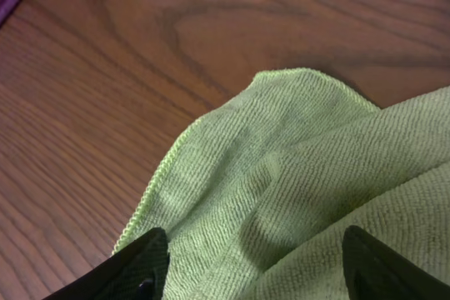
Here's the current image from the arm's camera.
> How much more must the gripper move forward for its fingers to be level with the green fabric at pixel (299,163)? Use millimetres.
About 40 millimetres.
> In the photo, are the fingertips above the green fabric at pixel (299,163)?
No.
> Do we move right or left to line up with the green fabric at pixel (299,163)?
I'm going with right.
